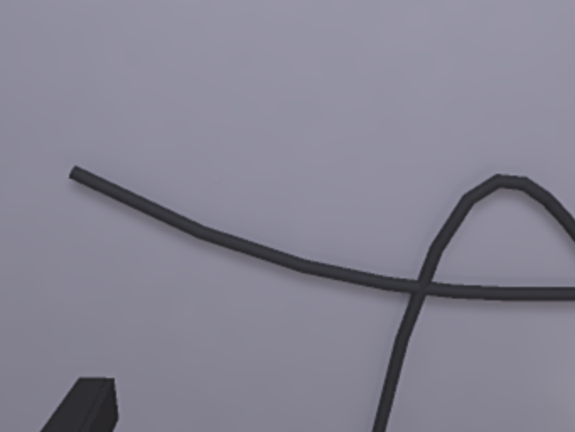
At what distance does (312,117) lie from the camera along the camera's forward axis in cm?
25.5

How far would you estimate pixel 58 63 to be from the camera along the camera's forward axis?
0.840 feet

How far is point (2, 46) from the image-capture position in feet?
0.839

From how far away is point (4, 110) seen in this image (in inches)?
10.41

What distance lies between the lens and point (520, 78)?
0.243 m
